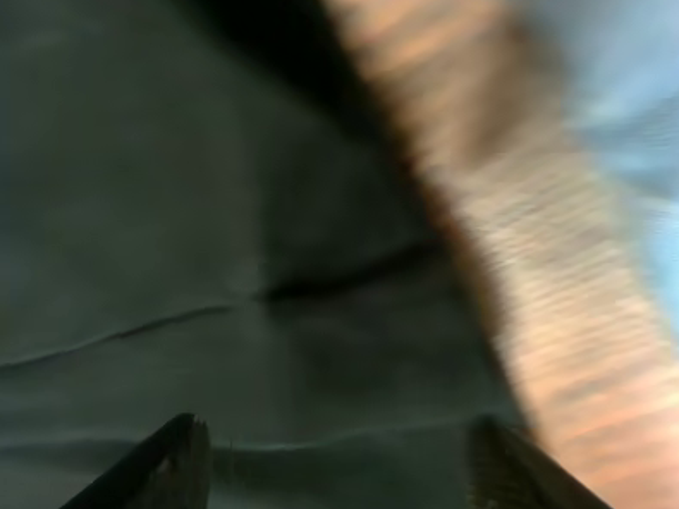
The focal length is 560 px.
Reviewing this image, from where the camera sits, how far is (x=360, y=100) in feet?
0.362

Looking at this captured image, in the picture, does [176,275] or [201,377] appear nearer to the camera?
[176,275]

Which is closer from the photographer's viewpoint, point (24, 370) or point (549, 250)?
point (549, 250)

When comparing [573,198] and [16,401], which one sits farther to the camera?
[16,401]

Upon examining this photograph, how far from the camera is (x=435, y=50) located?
0.102 metres

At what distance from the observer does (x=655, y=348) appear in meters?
0.134

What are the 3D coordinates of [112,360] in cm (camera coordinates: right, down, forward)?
(-7.2, 3.4, 17.7)

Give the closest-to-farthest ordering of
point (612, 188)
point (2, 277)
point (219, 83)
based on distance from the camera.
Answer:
point (612, 188) < point (219, 83) < point (2, 277)

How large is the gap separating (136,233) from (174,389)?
5.8 cm

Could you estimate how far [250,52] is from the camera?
0.109 m

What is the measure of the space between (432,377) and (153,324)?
8.2 centimetres

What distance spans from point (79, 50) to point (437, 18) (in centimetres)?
7.5

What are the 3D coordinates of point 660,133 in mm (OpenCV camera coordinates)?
(46, -17, 79)

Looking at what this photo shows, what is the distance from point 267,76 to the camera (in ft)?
0.364

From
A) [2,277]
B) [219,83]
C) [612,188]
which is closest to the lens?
[612,188]

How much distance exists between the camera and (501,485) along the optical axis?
79 millimetres

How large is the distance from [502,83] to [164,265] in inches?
3.80

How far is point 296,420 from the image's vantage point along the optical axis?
17.1 cm

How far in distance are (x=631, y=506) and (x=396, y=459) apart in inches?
2.91

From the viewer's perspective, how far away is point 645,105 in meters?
0.077

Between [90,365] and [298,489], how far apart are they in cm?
8.1

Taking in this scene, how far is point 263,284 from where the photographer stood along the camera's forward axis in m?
0.146

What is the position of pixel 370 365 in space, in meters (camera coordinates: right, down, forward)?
(0.008, 0.030, 0.155)
